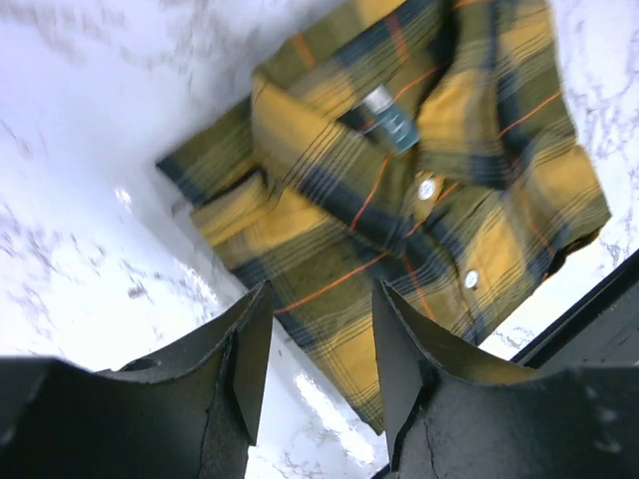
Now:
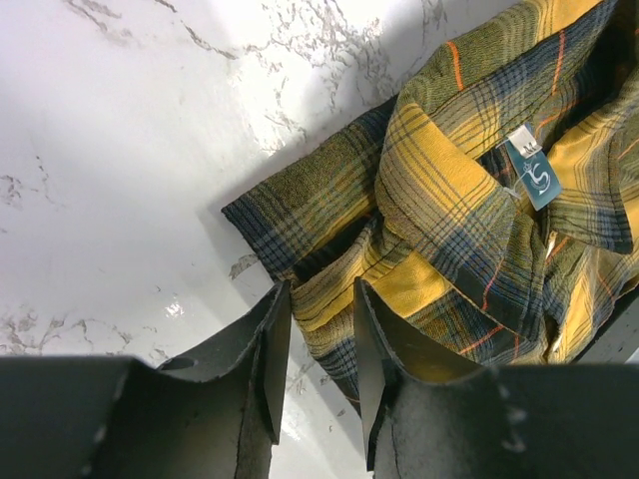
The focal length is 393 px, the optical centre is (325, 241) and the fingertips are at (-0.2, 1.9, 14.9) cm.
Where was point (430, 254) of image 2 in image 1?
[296, 186]
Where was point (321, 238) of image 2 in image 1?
[227, 181]
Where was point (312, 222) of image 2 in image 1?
[214, 168]
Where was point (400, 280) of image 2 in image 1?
[281, 209]
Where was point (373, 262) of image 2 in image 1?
[266, 199]
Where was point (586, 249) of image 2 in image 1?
[494, 196]
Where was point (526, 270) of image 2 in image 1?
[395, 203]
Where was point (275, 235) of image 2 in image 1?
[187, 177]
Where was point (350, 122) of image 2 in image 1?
[240, 98]
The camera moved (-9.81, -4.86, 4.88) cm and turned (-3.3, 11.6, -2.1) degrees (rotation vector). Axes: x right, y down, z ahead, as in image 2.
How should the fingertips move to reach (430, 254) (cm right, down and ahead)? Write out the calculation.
Match in image 1: (296, 186)
Lens distortion: small
Corrected for the turn = (296, 186) rotated by (3.3, -11.6, 2.1) degrees = (216, 158)
Shift in x = 216 - 430 = -214 px
Pixels from centre = 216 - 325 = -109 px
Depth = (focal length × move right - pixels from centre × move ahead) / shift = (393 × (-9.81) - (-109) × 4.88) / (-214) = (-3855.33 - (-531.92)) / (-214) = -3323.41 / (-214) = 15.5 cm
Right of the camera = (x - centre x) × depth / focal length = (430 - 325) × 15.5 / 393 = 4.1 cm
Down from the camera = (y - centre y) × depth / focal length = (254 - 241) × 15.5 / 393 = 0.5 cm
From the fingertips = (right, down, depth) - fingertips = (4.1, 0.5, 15.5) - (-0.2, 1.9, 14.9) = (4.3, -1.4, 0.6) cm
Between the fingers? maybe
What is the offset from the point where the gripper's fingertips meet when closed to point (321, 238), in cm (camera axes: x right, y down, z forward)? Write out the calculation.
Match in image 1: (227, 181)
Lens distortion: small
Corrected for the turn = (227, 181) rotated by (3.3, -11.6, 2.1) degrees = (138, 147)
Shift in x = 138 - 321 = -183 px
Pixels from centre = 138 - 325 = -187 px
Depth = (focal length × move right - pixels from centre × move ahead) / shift = (393 × (-9.81) - (-187) × 4.88) / (-183) = (-3855.33 - (-912.56)) / (-183) = -2942.77 / (-183) = 16.1 cm
Right of the camera = (x - centre x) × depth / focal length = (321 - 325) × 16.1 / 393 = -0.2 cm
Down from the camera = (y - centre y) × depth / focal length = (238 - 241) × 16.1 / 393 = -0.1 cm
From the fingertips = (right, down, depth) - fingertips = (-0.2, -0.1, 16.1) - (-0.2, 1.9, 14.9) = (0.0, -2.0, 1.2) cm
Between the fingers? no
